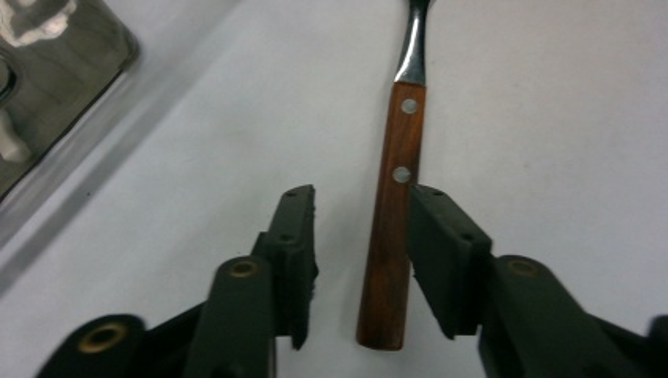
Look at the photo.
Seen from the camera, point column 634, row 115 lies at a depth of 13.9 cm.
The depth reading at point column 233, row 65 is 14.1 cm.
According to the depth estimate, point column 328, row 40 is 14.3 cm from the camera.
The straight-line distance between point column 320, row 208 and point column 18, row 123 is 10.7 cm.
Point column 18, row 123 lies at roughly 11.4 cm from the camera.
